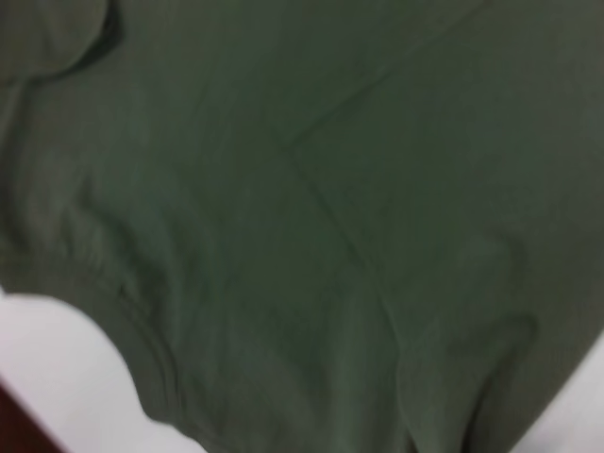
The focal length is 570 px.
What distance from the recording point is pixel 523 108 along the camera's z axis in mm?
264

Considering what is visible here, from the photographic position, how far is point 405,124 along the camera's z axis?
286mm

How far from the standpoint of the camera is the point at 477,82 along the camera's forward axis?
27.3cm
